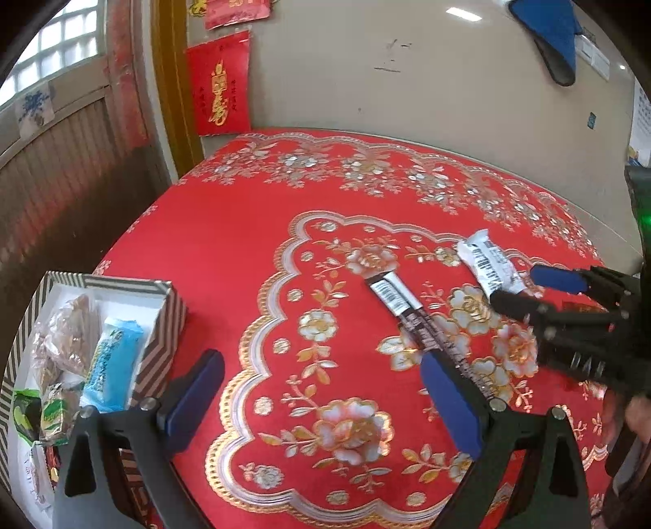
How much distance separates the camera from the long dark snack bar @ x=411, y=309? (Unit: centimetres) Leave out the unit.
18.3

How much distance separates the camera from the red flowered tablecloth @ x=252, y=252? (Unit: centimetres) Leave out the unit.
22.8

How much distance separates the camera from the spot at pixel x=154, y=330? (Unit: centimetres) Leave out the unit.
13.2

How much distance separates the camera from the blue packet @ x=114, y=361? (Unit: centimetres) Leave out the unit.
12.6

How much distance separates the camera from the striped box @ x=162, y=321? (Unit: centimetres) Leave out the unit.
14.2

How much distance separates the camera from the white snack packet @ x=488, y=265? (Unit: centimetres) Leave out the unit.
20.6

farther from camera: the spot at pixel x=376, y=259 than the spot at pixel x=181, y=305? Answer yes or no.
yes

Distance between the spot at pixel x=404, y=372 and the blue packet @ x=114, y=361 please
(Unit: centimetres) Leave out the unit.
21.0

